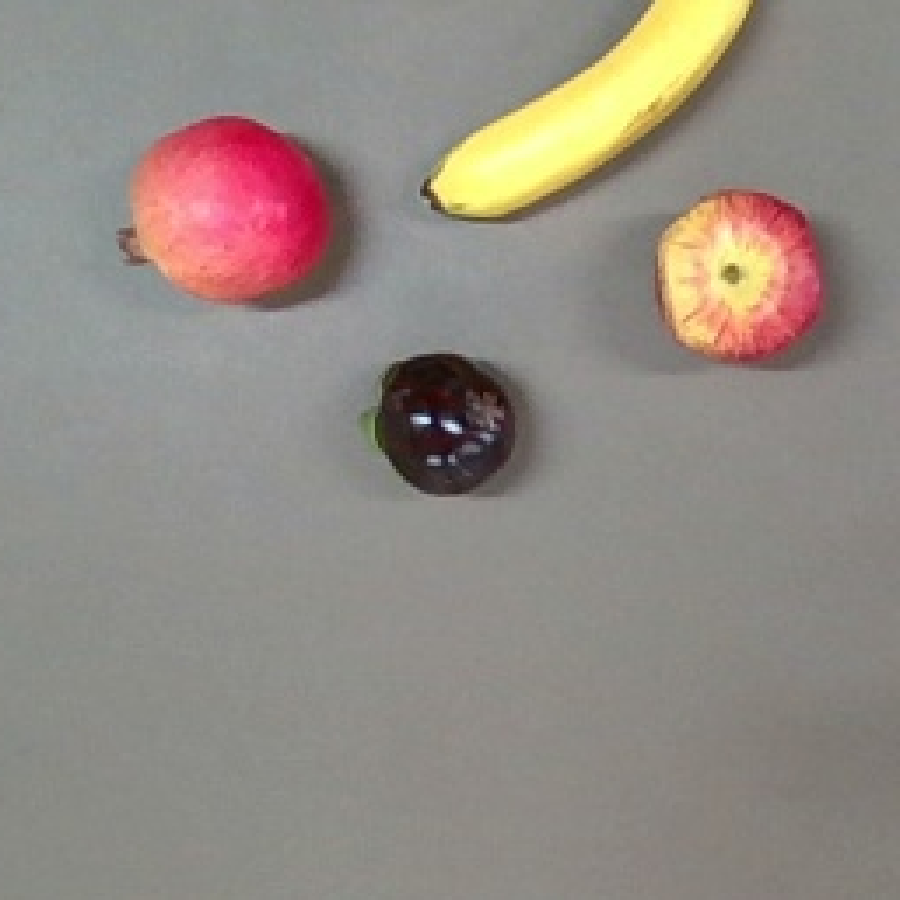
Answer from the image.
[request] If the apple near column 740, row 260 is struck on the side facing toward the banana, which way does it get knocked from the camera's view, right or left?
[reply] Right
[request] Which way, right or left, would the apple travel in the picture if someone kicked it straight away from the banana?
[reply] Right
